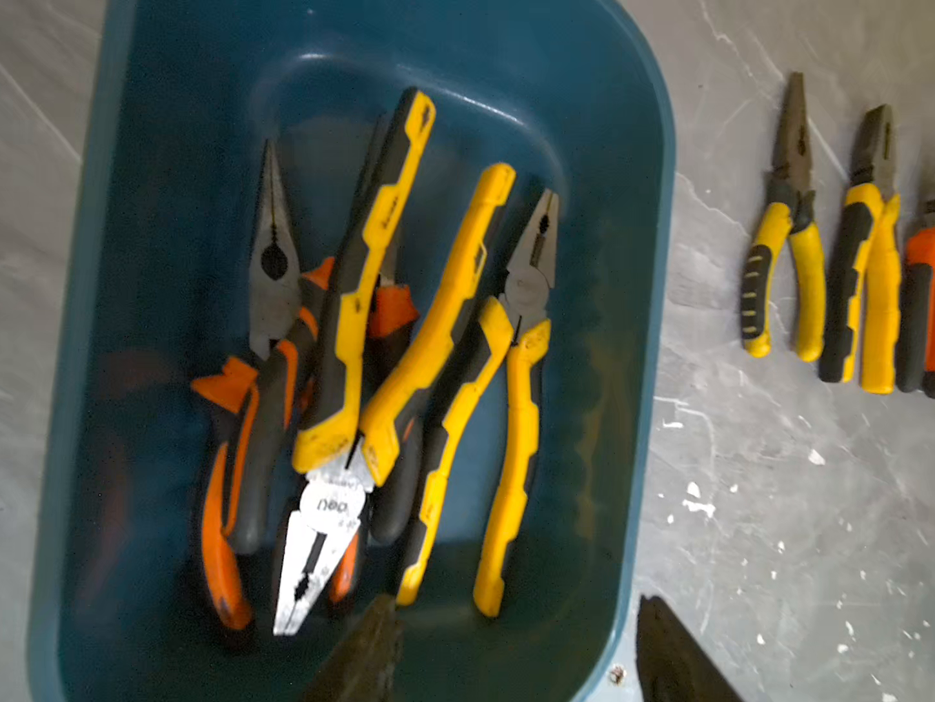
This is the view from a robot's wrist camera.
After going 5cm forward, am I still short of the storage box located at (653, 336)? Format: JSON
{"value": true}
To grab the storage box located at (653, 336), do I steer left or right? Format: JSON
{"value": "right"}
